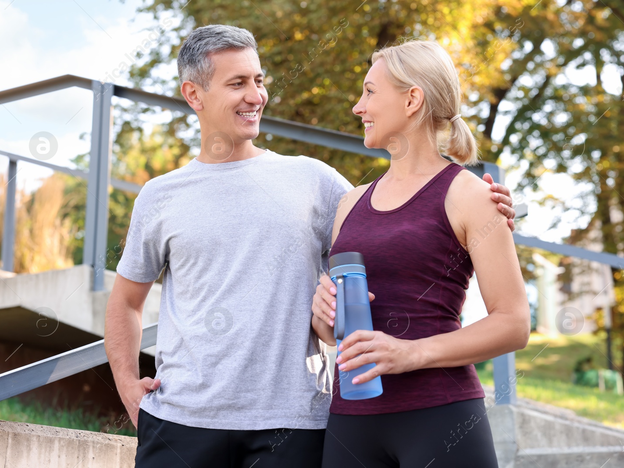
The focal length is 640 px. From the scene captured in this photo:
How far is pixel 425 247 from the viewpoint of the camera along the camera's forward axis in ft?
5.15

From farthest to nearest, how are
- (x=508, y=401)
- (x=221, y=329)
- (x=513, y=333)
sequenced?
1. (x=508, y=401)
2. (x=221, y=329)
3. (x=513, y=333)

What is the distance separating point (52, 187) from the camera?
806cm

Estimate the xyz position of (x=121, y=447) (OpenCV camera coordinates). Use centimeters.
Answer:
(-68, 76, 227)

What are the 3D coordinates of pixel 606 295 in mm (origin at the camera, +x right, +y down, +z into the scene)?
(5947, 1240, 12954)

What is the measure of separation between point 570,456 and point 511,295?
2386 mm

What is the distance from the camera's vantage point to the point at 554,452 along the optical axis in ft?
11.2

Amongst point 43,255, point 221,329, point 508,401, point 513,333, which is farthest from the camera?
point 43,255

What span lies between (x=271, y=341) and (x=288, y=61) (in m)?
6.95

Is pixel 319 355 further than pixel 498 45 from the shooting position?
No

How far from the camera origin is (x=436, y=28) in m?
8.09

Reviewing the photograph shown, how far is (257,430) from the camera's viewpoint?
1697mm

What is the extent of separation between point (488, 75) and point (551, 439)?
535cm

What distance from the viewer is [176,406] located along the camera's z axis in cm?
177

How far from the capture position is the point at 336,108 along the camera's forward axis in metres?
7.76

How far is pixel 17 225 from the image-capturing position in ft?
25.4

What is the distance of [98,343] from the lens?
2.38m

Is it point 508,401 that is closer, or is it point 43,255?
point 508,401

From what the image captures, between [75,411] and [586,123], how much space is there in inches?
340

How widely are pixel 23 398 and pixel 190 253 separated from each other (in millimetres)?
2881

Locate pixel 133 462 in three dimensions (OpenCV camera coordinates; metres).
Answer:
(-0.64, 0.82, 2.28)

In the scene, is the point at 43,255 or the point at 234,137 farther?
the point at 43,255

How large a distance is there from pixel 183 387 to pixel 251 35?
1187 mm
